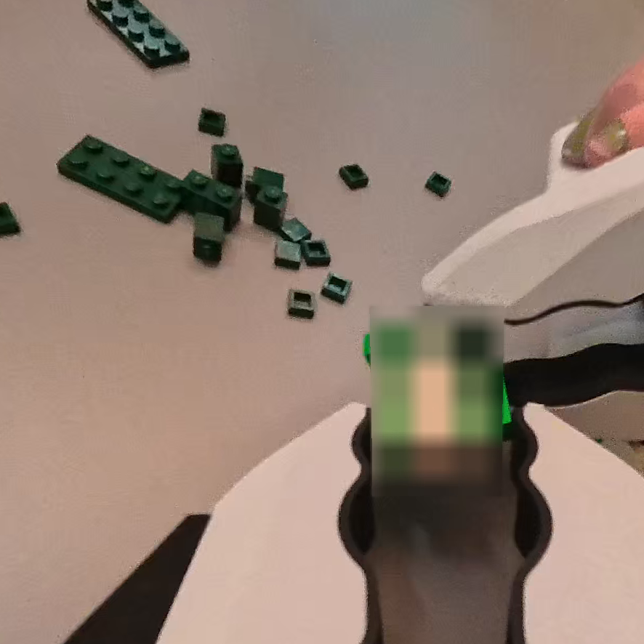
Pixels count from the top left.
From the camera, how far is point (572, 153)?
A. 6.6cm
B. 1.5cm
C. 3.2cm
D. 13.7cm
D. 13.7cm
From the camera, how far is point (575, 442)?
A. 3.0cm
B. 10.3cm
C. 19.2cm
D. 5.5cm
B. 10.3cm
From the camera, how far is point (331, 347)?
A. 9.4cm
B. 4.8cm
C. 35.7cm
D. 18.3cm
D. 18.3cm
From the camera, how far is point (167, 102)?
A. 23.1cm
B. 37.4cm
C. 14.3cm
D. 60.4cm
A. 23.1cm
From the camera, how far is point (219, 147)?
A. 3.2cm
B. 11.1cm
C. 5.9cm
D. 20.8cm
D. 20.8cm
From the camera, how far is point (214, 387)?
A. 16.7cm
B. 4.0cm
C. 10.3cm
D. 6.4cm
A. 16.7cm
